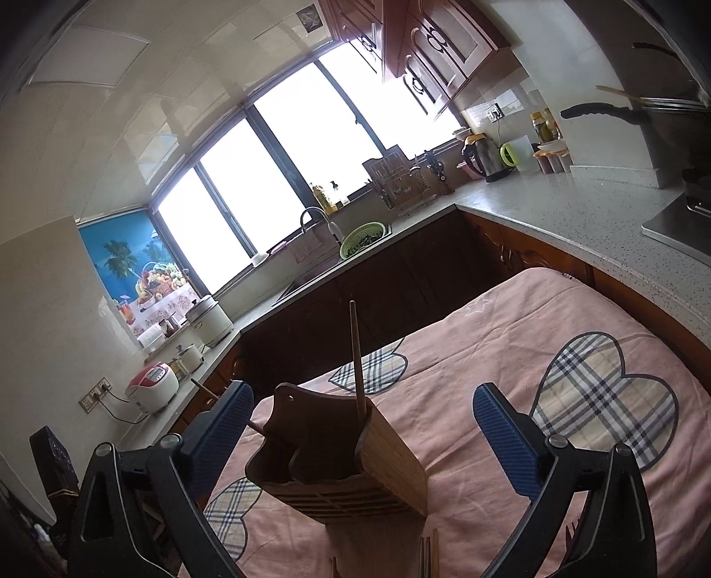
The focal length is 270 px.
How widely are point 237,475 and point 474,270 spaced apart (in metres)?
1.244

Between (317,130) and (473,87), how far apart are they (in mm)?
1106

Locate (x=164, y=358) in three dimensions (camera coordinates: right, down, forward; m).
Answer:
(-1.253, 0.342, 1.393)

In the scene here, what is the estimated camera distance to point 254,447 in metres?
0.476

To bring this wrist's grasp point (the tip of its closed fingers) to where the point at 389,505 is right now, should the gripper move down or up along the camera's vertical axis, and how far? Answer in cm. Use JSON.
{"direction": "down", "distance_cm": 14.4}

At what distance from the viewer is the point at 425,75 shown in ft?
3.227

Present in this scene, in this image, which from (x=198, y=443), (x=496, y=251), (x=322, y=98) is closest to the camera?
(x=198, y=443)

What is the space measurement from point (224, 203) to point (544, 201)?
2.116 metres

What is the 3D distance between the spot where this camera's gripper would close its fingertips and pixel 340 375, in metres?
0.441

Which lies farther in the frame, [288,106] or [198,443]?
[288,106]

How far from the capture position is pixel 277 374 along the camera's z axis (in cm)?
161.1

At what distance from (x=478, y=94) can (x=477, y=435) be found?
1625 millimetres

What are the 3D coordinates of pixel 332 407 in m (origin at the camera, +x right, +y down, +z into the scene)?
(-0.025, 0.090, 0.228)

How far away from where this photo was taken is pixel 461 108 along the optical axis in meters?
1.364

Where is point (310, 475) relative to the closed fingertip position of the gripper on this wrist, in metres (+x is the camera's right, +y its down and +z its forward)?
(-0.046, 0.114, 0.076)

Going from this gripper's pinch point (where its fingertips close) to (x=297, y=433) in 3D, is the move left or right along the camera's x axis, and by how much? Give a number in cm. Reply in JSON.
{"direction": "left", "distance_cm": 6.5}

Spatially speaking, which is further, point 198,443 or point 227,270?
point 227,270

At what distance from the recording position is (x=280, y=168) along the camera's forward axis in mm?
1755

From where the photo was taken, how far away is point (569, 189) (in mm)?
520

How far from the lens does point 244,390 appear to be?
102 mm

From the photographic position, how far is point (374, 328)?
1.424 meters

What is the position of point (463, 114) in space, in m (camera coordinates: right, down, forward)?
(0.691, -1.278, 1.416)

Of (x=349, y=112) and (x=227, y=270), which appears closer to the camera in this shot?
(x=349, y=112)

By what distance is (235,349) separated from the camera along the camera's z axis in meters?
1.444

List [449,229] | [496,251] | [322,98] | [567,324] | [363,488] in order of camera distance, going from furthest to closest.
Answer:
[322,98]
[449,229]
[496,251]
[567,324]
[363,488]

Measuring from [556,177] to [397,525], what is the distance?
0.979 meters

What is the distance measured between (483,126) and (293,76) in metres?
1.403
